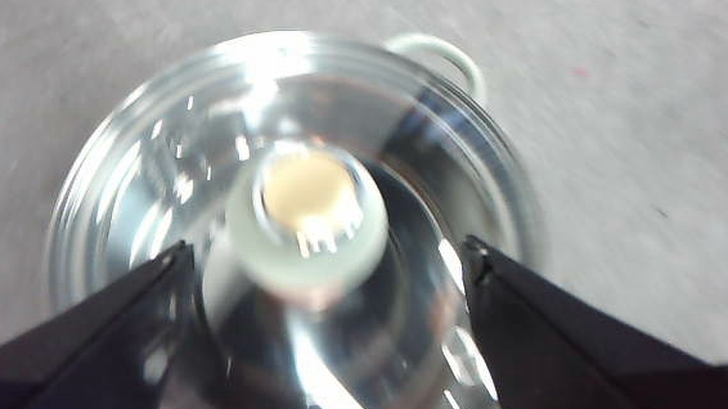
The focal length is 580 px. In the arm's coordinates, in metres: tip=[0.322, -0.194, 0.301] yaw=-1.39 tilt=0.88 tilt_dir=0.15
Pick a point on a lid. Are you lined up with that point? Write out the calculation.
Lid: at (319, 165)
Where the gripper would land, going straight down: (309, 401)
Error right in the image ≈ 0.001 m
Error up in the image ≈ 0.070 m
Image right, in the arm's axes = (cos(yaw), sin(yaw)) = (cos(-1.39), sin(-1.39)) = (0.180, -0.984)
Image up, in the arm's axes = (-sin(yaw), cos(yaw)) = (0.984, 0.180)
Move = error right * image right + error up * image up = 0.001 * (0.180, -0.984) + 0.070 * (0.984, 0.180) = (0.069, 0.012) m
Goal = tip + move = (0.322, -0.194) + (0.069, 0.012) = (0.391, -0.182) m
Distance to move = sqrt(0.069^2 + 0.012^2) = 0.070 m
Lined up (within 0.02 m)? 0.070 >= 0.02, so no
